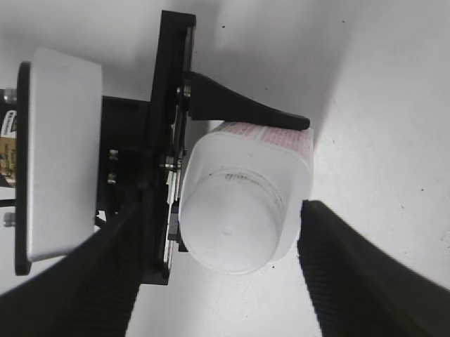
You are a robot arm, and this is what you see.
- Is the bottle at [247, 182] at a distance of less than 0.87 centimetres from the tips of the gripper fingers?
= no
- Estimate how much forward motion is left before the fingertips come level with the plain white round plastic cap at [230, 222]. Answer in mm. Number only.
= 7
